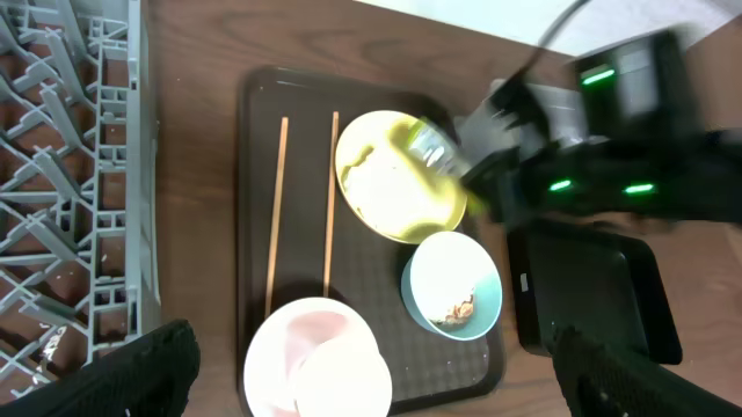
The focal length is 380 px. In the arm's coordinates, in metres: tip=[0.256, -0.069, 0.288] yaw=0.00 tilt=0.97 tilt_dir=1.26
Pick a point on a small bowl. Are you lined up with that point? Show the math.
Small bowl: at (449, 268)
Going straight down, the gripper lands at: (245, 371)
Gap right in the image ~ 0.230 m
Gap up in the image ~ 0.125 m
Image right, in the arm's axes = (cos(yaw), sin(yaw)) = (cos(0.00), sin(0.00)) = (1.000, 0.000)
Image up, in the arm's axes = (-sin(yaw), cos(yaw)) = (0.000, 1.000)
Move = gap right * image right + gap up * image up = 0.230 * (1.000, 0.000) + 0.125 * (0.000, 1.000) = (0.230, 0.125) m
Target = tip + move = (0.256, -0.069) + (0.230, 0.125) = (0.486, 0.056) m
Length of the move = sqrt(0.230**2 + 0.125**2) = 0.262 m
Lined up (within 0.02 m)? 0.262 >= 0.02, so no
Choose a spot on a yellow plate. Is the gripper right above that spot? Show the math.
Yellow plate: at (408, 200)
Going straight down, the gripper lands at: (245, 371)
Gap right in the image ~ 0.175 m
Gap up in the image ~ 0.206 m
Image right, in the arm's axes = (cos(yaw), sin(yaw)) = (cos(0.00), sin(0.00)) = (1.000, 0.000)
Image up, in the arm's axes = (-sin(yaw), cos(yaw)) = (0.000, 1.000)
Move = gap right * image right + gap up * image up = 0.175 * (1.000, 0.000) + 0.206 * (0.000, 1.000) = (0.175, 0.206) m
Target = tip + move = (0.256, -0.069) + (0.175, 0.206) = (0.431, 0.137) m
Length of the move = sqrt(0.175**2 + 0.206**2) = 0.270 m
Lined up (within 0.02 m)? 0.270 >= 0.02, so no
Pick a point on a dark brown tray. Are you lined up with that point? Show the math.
Dark brown tray: at (444, 370)
Going straight down, the gripper lands at: (245, 371)
Gap right in the image ~ 0.220 m
Gap up in the image ~ 0.008 m
Image right, in the arm's axes = (cos(yaw), sin(yaw)) = (cos(0.00), sin(0.00)) = (1.000, 0.000)
Image up, in the arm's axes = (-sin(yaw), cos(yaw)) = (0.000, 1.000)
Move = gap right * image right + gap up * image up = 0.220 * (1.000, 0.000) + 0.008 * (0.000, 1.000) = (0.220, 0.008) m
Target = tip + move = (0.256, -0.069) + (0.220, 0.008) = (0.476, -0.061) m
Length of the move = sqrt(0.220**2 + 0.008**2) = 0.220 m
Lined up (within 0.02 m)? 0.220 >= 0.02, so no
